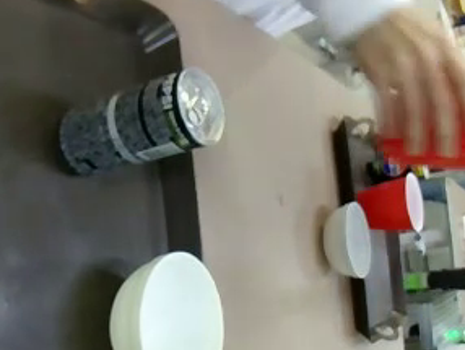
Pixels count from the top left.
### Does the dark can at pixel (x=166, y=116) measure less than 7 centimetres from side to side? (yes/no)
Yes

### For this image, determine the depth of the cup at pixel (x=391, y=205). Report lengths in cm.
Approximately 99.4 centimetres

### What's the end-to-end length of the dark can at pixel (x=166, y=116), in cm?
Approximately 11.8 centimetres

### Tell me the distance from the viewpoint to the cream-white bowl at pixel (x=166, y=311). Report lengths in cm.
Approximately 42.1 centimetres

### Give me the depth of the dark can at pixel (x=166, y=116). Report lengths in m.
Approximately 0.355 metres

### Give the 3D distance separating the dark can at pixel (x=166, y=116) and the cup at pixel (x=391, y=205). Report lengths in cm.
Approximately 73.0 centimetres

